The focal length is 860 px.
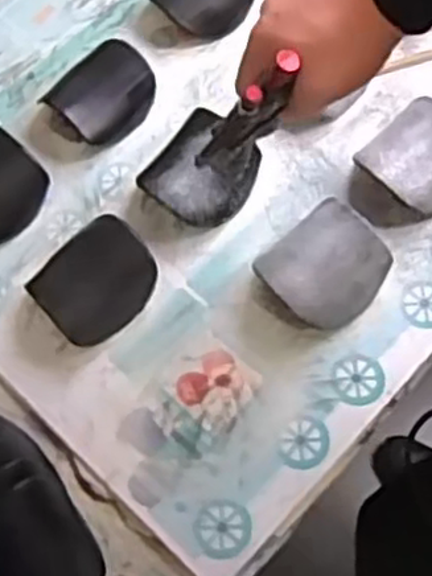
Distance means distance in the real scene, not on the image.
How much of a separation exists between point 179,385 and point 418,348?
18.4cm

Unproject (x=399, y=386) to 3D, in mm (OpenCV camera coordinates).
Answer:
(137, 73, 657)

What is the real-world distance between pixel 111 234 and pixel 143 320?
7.3 centimetres

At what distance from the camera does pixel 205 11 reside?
791 millimetres

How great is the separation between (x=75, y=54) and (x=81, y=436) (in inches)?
14.22

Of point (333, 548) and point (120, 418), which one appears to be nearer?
point (120, 418)

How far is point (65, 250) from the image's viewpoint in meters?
0.680

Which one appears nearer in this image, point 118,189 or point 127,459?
point 127,459

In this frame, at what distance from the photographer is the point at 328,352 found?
0.668 metres

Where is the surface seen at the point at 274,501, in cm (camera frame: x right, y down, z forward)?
(4.1, 15.0, 62.4)

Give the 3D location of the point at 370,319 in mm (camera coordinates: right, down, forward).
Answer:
(120, 24, 679)

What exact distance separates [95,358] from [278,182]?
8.44 inches

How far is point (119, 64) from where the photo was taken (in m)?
0.740

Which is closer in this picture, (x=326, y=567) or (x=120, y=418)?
(x=120, y=418)

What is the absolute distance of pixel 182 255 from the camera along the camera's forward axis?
0.706 metres

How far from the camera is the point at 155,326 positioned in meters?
0.680

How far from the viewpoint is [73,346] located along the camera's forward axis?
0.674 metres

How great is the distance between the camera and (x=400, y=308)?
26.87 inches

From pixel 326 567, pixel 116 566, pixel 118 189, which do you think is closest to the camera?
pixel 116 566

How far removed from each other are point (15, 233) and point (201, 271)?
0.533ft

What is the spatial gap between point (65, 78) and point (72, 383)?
26.8cm

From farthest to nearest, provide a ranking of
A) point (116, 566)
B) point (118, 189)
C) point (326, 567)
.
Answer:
point (326, 567) > point (118, 189) > point (116, 566)

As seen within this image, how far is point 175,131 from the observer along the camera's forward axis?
75.4cm
